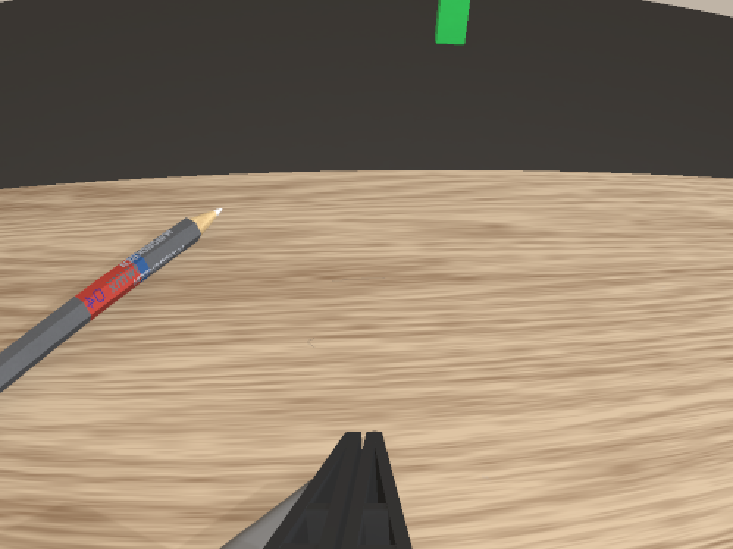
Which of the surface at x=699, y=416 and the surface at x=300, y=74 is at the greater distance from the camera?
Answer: the surface at x=300, y=74
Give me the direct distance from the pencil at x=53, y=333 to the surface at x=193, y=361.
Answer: 0.041m
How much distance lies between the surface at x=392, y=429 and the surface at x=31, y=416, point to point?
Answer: 0.093m
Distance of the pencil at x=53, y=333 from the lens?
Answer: 0.159m
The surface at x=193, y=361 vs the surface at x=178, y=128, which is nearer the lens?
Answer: the surface at x=193, y=361
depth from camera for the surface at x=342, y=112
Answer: 2.371m
